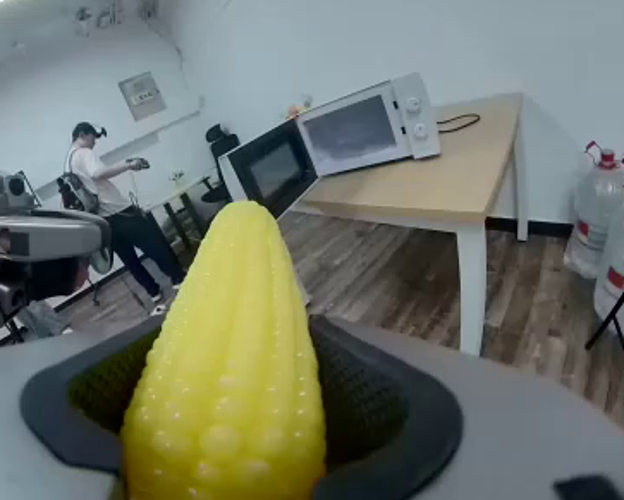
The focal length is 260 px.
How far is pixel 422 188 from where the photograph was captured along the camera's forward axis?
632 mm

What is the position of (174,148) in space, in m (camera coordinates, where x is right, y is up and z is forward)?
(-1.689, 1.236, 2.742)

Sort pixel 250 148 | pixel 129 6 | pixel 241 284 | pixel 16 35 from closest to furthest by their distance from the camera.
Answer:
1. pixel 241 284
2. pixel 250 148
3. pixel 16 35
4. pixel 129 6

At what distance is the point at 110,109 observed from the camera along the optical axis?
207.5 cm

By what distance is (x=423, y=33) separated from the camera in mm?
1014

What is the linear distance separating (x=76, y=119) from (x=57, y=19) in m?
1.201

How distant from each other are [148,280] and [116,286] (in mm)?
1023

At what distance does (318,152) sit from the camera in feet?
2.916

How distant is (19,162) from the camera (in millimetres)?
1519

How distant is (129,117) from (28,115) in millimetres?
1212

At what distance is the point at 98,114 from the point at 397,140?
313.4cm

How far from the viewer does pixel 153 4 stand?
1877 mm

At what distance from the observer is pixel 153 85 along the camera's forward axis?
7.697 feet

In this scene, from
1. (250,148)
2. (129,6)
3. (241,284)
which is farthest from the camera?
(129,6)

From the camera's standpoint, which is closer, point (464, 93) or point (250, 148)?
point (250, 148)

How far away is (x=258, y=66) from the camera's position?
181.5 centimetres

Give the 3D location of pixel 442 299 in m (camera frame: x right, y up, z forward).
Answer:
(0.625, -0.250, 1.273)

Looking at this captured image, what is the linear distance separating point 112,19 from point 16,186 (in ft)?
11.987

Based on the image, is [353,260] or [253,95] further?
[253,95]

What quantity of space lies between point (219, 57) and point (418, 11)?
198.4cm

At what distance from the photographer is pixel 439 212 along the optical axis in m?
0.540

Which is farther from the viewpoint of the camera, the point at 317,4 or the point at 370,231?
the point at 370,231

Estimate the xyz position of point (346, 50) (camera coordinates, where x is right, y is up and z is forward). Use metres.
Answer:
(0.277, 1.175, 1.316)
